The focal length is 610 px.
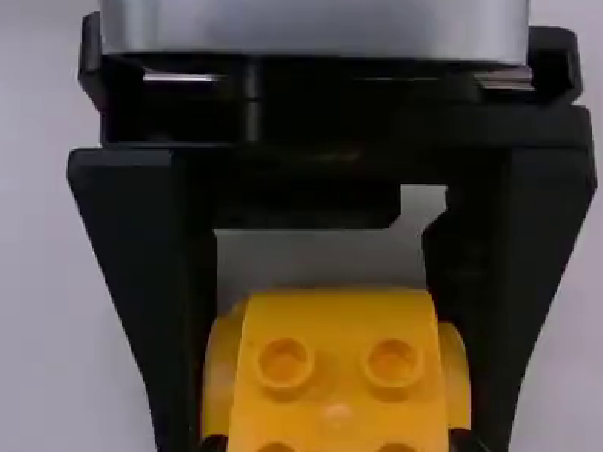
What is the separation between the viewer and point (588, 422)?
0.144 meters

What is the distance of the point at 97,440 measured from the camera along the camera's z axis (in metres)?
0.141

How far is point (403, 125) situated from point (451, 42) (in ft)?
0.109

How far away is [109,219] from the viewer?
0.108m

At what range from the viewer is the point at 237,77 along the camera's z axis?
10.8cm

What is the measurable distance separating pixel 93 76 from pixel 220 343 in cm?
5.3

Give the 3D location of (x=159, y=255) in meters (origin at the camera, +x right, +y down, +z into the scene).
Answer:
(-0.025, 0.005, 0.109)

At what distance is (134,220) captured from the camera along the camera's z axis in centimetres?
10.8

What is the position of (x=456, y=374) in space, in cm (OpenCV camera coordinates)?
(2.9, 2.8, 10.9)

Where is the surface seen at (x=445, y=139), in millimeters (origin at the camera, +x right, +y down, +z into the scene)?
(26, -16, 108)

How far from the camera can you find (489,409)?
0.386 feet

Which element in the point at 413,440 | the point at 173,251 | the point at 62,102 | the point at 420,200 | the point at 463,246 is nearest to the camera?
the point at 413,440

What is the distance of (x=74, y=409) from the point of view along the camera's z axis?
14.6cm

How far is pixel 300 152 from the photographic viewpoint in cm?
11.3

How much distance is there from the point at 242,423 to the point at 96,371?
0.241ft

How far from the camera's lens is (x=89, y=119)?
211 mm

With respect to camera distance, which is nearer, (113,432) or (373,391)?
(373,391)

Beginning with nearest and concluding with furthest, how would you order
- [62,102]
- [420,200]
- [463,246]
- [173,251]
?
[173,251] < [463,246] < [420,200] < [62,102]

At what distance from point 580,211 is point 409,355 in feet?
0.140

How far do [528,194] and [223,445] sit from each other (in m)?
0.068

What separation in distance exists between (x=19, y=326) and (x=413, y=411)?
11.3 centimetres

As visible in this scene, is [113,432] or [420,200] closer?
[113,432]

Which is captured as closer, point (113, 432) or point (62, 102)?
point (113, 432)
